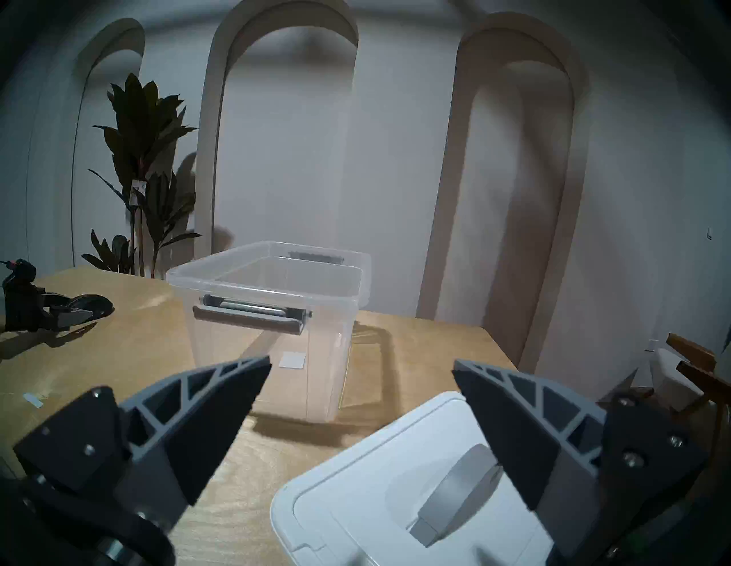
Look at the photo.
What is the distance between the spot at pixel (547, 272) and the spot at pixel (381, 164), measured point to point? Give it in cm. My estimate is 121cm.
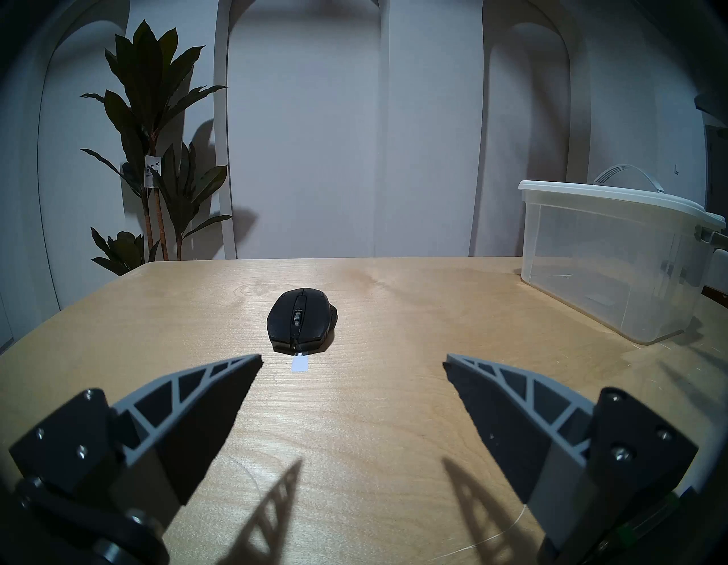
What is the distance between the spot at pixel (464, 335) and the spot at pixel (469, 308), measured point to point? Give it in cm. My estimate is 8cm.
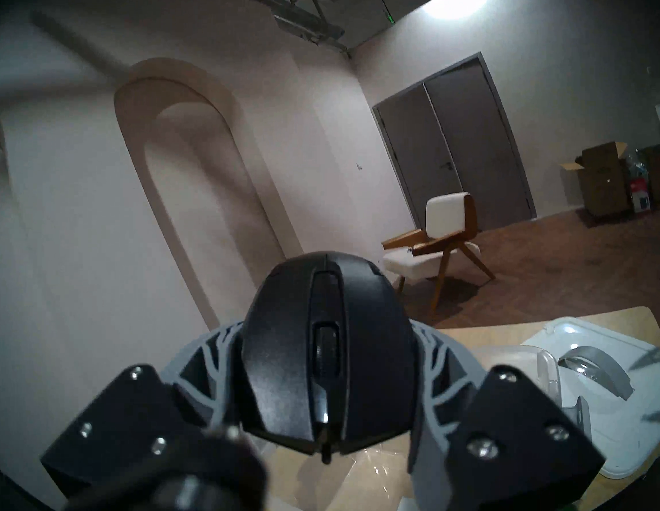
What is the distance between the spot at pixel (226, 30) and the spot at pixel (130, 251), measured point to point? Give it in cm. My estimate is 176cm.
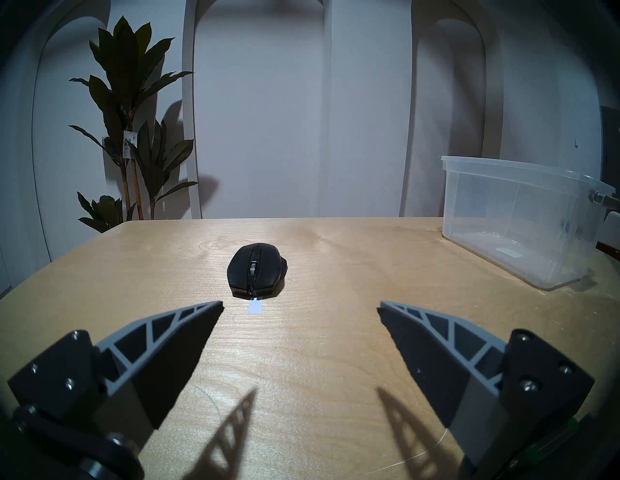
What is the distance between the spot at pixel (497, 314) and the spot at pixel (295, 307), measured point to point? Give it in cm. My estimate is 22cm.
